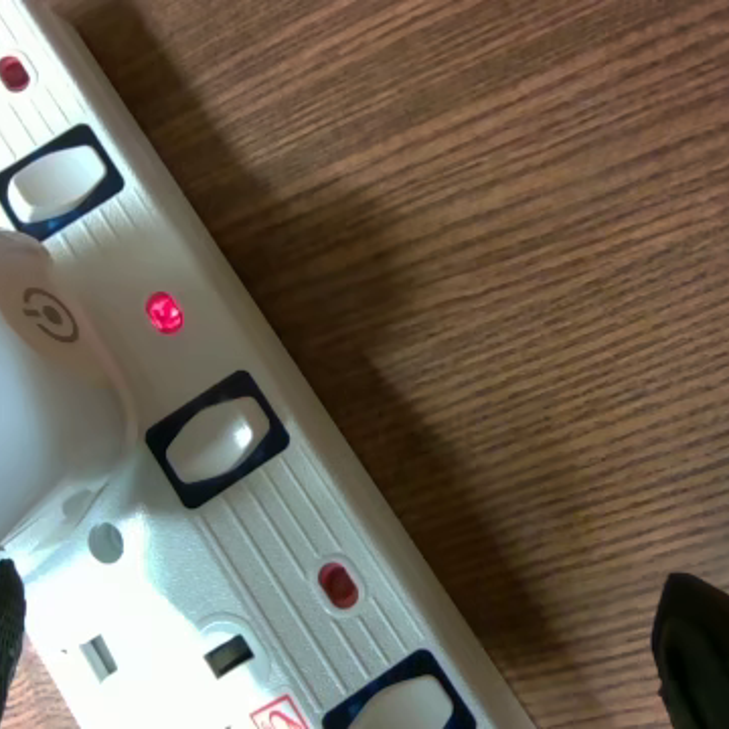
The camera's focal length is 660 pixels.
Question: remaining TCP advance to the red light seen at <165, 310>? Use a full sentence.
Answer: Measured along the approach axis, the fingertips are short of the red light seen at <165, 310> by 1.3 inches.

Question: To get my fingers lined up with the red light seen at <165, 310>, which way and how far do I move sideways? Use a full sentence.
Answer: To line the gripper up with the red light seen at <165, 310>, it needs to move 1.2 inches to the left.

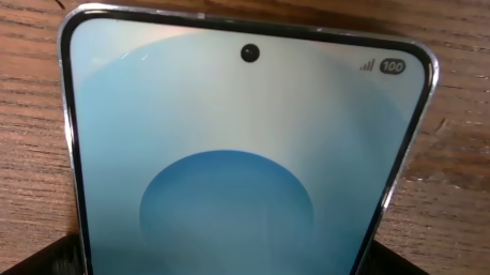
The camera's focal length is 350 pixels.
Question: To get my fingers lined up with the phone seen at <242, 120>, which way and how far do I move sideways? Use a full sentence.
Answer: To line the gripper up with the phone seen at <242, 120>, it needs to move 0.2 inches to the right.

